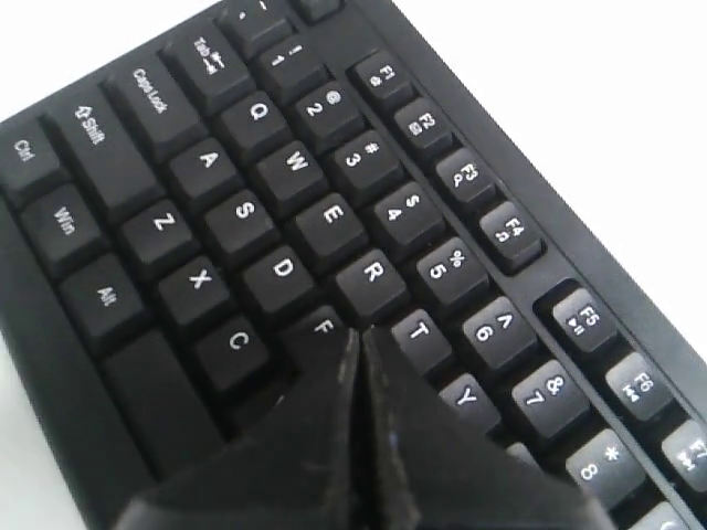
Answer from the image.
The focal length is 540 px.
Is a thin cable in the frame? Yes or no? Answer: No.
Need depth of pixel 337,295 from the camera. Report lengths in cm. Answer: Depth: 13.8 centimeters.
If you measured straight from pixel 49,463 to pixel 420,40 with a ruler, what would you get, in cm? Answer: Estimated: 15.6 centimeters.
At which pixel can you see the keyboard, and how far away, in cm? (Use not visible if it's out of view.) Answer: 276,188, 14.5 centimeters
